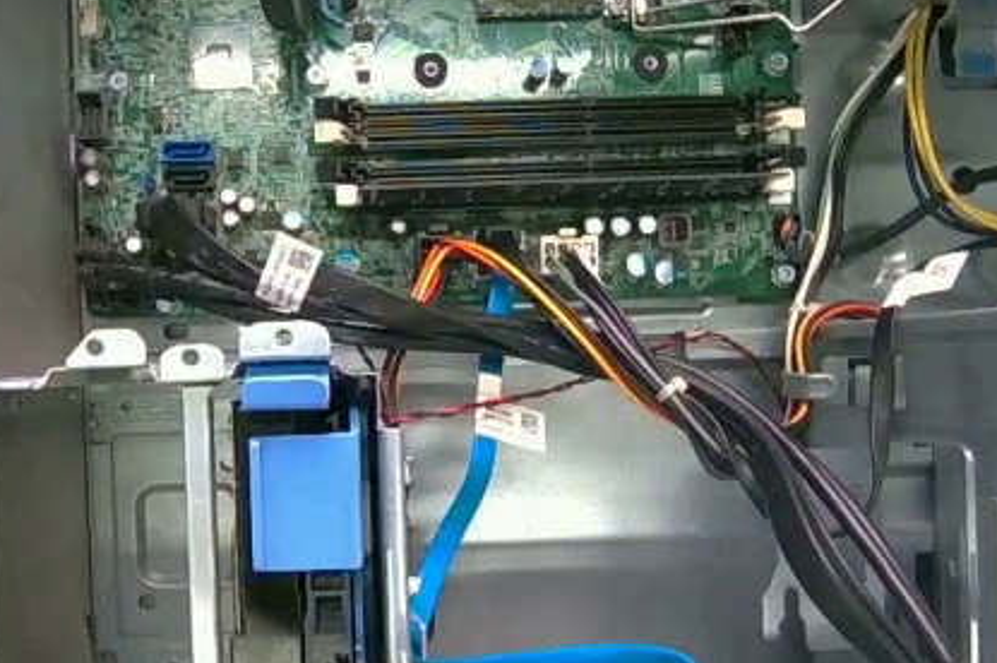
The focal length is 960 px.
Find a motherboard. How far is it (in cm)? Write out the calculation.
Pixel: (359, 34)
Endpoints: (75, 45), (793, 45)
Size in pixels = 793 - 75 = 718 px
True size: about 24.6 cm
Distance from the camera = focal length * true size / size in pixels = 960 * 24.6 / 718 = 32.9 cm
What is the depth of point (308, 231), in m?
0.324
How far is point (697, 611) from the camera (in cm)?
34.5
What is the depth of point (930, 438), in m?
0.257
